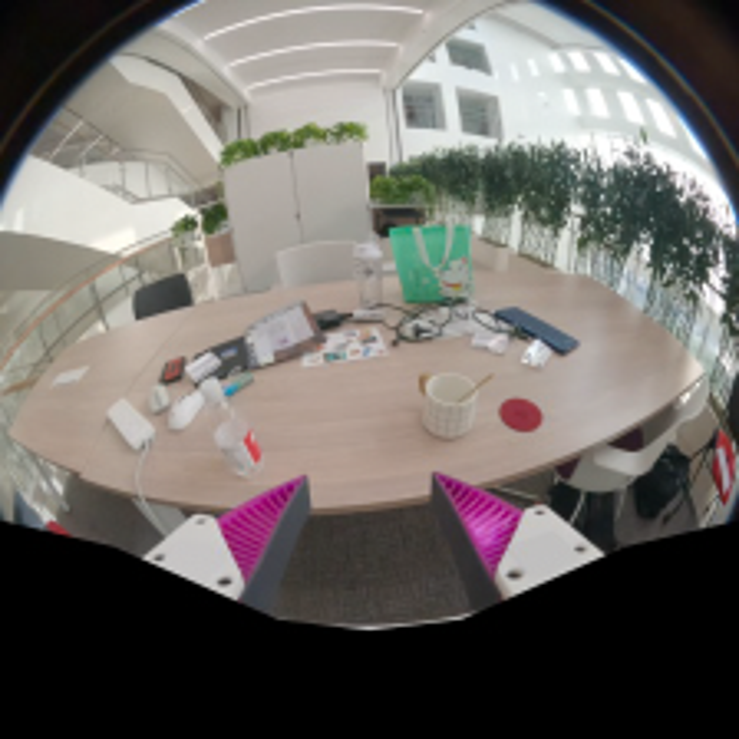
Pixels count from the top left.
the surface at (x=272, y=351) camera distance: 0.69 m
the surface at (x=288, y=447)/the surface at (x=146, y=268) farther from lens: the surface at (x=146, y=268)
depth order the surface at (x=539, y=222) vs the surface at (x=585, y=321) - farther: the surface at (x=539, y=222)
